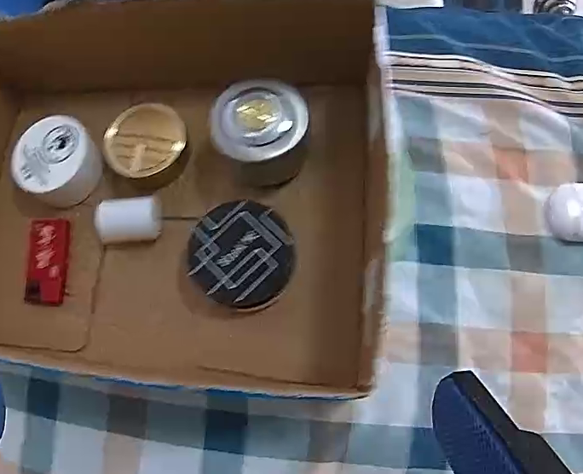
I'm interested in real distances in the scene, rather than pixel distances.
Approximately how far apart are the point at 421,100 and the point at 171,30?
20.8 centimetres

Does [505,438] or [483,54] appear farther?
[483,54]

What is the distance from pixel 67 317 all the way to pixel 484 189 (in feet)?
1.121

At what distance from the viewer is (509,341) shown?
1.176 ft

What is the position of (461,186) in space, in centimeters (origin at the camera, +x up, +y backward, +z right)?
(3.9, -39.7, 13.4)

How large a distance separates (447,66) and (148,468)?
0.395 metres

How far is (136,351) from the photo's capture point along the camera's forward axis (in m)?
0.372

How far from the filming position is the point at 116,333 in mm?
378

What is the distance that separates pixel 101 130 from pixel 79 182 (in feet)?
0.216

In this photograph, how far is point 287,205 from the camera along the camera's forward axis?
1.306 feet

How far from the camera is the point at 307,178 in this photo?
40.3 cm

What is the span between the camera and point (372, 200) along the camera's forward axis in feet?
1.125

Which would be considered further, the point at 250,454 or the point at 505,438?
the point at 250,454

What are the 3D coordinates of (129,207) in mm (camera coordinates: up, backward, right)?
(22, -382, -121)

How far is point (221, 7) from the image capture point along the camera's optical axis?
34.2cm

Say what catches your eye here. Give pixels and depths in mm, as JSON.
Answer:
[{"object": "gold tin", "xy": [145, 141], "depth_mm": 393}, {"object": "white round tin", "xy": [53, 159], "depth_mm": 380}, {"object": "black patterned tin", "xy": [240, 253], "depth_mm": 358}, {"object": "white case", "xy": [577, 210], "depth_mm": 363}, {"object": "red flat pack", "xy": [44, 262], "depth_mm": 385}, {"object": "small white cylinder", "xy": [128, 222], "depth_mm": 381}]

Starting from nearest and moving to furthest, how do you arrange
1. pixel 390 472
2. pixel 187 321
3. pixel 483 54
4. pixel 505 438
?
pixel 505 438 → pixel 390 472 → pixel 187 321 → pixel 483 54

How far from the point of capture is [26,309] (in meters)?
0.386
